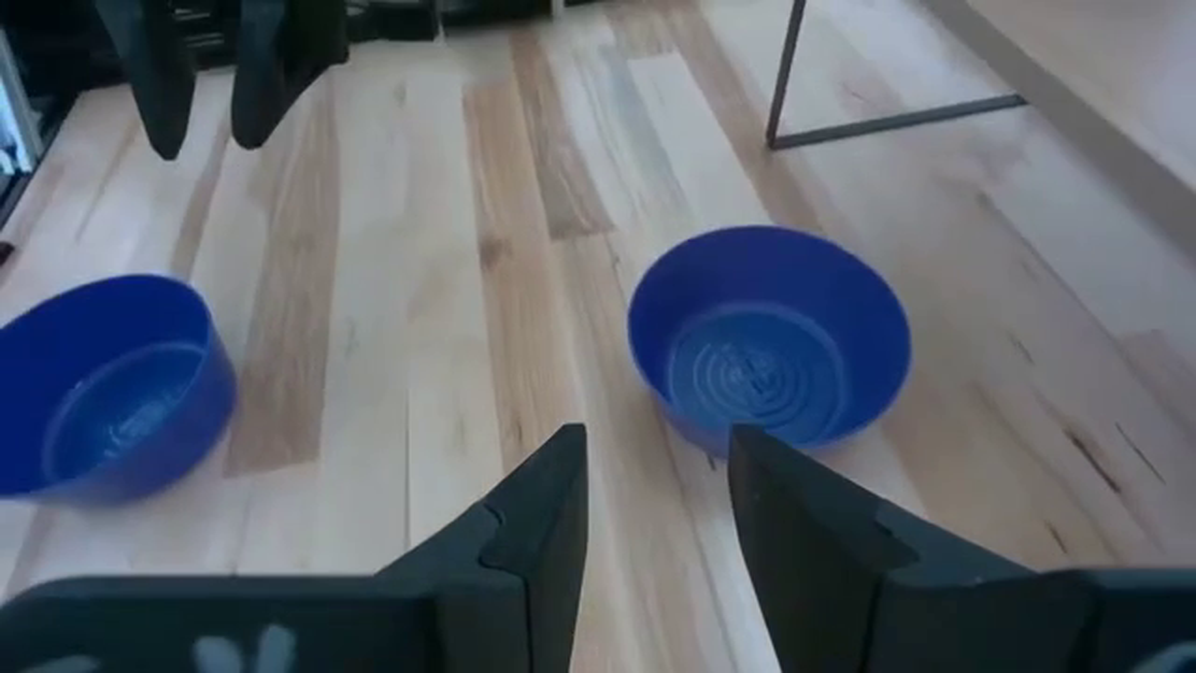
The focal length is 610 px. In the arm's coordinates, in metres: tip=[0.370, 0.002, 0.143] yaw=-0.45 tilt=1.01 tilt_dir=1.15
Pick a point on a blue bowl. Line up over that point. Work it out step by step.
Blue bowl: pixel (118, 380)
Spot straight below the gripper: (648, 627)
Offset right in the picture ≈ -0.273 m
Offset up in the picture ≈ 0.121 m
Picture right, in the arm's axes = (cos(yaw), sin(yaw)) = (cos(-0.45), sin(-0.45)) = (0.900, -0.435)
Picture up, in the arm's axes = (-sin(yaw), cos(yaw)) = (0.435, 0.900)
Move = offset right · picture right + offset up · picture up = -0.273 · (0.900, -0.435) + 0.121 · (0.435, 0.900) = (-0.193, 0.228) m
Target = tip + move = (0.370, 0.002) + (-0.193, 0.228) = (0.177, 0.230) m
Distance to move = √((-0.193)² + 0.228²) = 0.299 m
Lined up already (within 0.02 m)? 0.299 ≥ 0.02, so no
